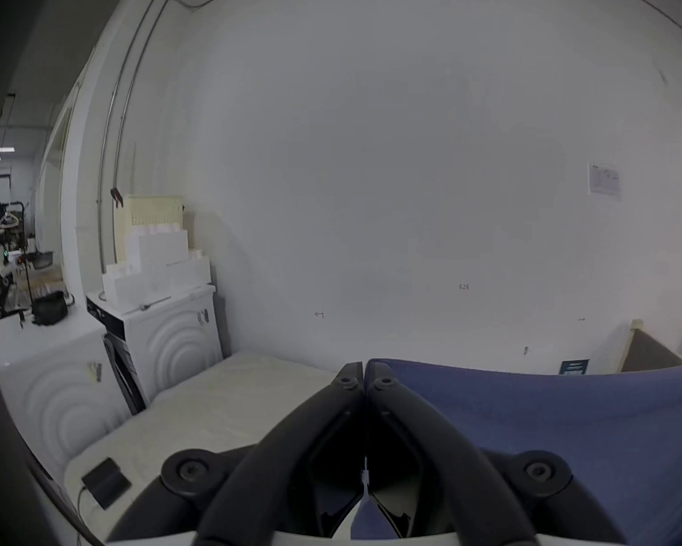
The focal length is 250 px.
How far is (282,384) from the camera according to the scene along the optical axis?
3.395 feet

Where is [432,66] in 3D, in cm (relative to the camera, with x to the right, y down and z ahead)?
(37.1, -87.6, 78.9)

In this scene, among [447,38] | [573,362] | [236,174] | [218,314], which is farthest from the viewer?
[218,314]

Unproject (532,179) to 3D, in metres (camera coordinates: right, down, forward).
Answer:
(0.754, -0.361, 0.767)

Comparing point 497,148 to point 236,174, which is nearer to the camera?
point 497,148

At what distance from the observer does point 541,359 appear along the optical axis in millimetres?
880

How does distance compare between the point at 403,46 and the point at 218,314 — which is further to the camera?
the point at 218,314

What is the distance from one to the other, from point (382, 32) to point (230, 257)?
4.605 feet

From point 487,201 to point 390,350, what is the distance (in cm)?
77.4

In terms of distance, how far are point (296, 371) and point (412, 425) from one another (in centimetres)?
117.8

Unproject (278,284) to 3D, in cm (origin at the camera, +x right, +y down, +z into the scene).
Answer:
(-31.5, 6.2, 126.0)

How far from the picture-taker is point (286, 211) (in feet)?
3.808

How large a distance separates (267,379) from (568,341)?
1.385 metres

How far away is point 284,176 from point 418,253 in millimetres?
709

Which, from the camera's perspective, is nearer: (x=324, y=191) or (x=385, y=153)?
(x=385, y=153)

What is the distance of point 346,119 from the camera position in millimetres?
971

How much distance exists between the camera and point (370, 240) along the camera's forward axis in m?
1.051

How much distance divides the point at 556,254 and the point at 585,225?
19.7cm

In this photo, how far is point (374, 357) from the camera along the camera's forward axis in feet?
3.787

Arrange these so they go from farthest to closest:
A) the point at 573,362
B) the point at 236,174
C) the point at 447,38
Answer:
the point at 236,174
the point at 573,362
the point at 447,38

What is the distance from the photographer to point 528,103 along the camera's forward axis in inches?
27.01

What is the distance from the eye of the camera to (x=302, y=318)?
4.097 feet

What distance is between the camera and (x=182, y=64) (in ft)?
4.129
